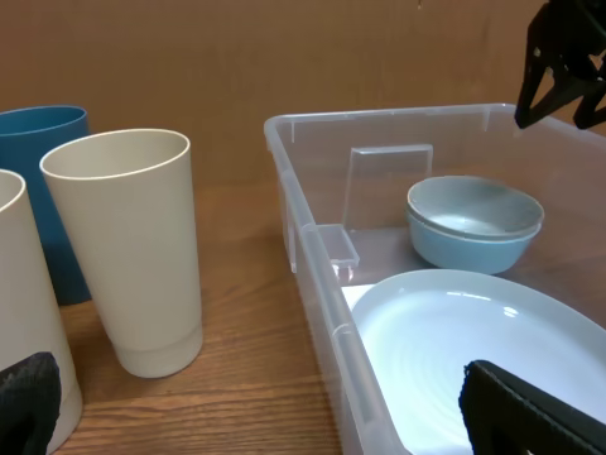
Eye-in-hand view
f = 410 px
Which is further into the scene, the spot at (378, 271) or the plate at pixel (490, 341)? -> spot at (378, 271)
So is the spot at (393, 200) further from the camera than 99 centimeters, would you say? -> no
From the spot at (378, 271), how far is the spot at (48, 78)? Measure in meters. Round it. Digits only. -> 0.47
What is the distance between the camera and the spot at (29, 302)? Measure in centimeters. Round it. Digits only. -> 20
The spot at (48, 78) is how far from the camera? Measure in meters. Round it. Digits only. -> 0.50
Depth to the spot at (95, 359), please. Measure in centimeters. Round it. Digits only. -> 31
